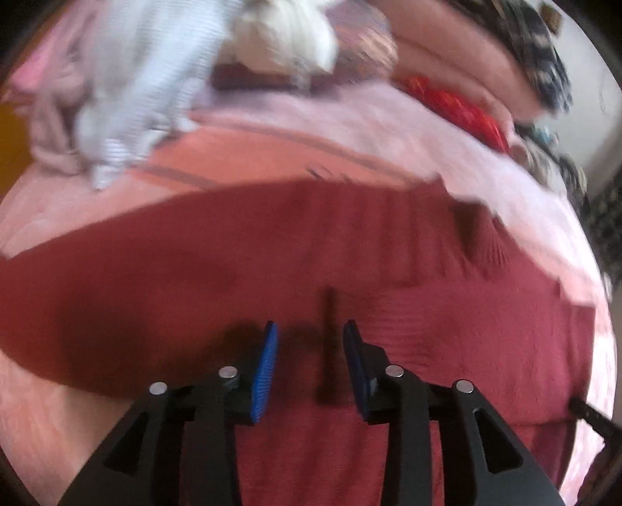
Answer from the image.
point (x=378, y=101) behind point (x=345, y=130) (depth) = 3.5 inches
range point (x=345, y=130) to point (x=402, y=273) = 8.3 inches
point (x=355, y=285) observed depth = 6.0 inches
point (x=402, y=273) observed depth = 6.4 inches
